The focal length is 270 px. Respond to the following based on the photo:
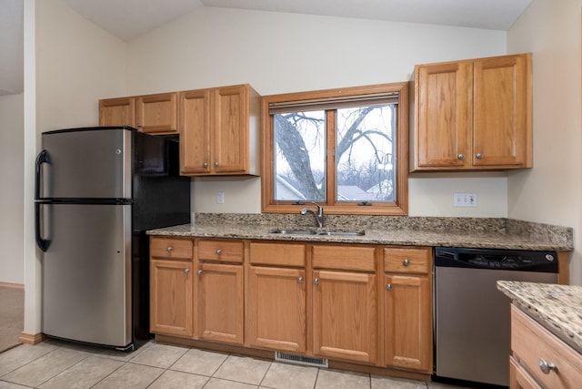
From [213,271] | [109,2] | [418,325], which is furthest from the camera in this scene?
[109,2]

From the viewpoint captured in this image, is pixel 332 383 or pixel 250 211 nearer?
pixel 332 383

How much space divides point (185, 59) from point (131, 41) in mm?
769

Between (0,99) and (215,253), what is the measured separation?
3.91 meters

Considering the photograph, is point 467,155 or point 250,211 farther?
point 250,211

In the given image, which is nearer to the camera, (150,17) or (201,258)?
(201,258)

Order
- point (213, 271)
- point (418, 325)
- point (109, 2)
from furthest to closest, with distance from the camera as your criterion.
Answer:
point (109, 2), point (213, 271), point (418, 325)

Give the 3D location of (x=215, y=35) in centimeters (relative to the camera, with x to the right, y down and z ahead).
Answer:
(-77, -162, 273)

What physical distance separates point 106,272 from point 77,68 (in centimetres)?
196

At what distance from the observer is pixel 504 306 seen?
157 centimetres

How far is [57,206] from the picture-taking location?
2.09m

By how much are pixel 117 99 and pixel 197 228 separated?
1.56 metres

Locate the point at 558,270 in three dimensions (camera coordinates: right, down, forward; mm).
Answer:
(1493, 421, 1492)

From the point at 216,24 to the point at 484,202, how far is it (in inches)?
117

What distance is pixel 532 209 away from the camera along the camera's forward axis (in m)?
1.80

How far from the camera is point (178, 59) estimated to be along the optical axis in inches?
112

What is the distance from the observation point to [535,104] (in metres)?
1.76

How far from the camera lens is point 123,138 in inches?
78.0

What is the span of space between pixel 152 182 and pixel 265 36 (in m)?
1.73

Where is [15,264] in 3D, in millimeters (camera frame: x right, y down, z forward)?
(-3582, 909, 3475)

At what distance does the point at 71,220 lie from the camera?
6.79ft

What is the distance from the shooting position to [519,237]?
6.06 feet

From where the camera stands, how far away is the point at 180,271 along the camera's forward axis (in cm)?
211
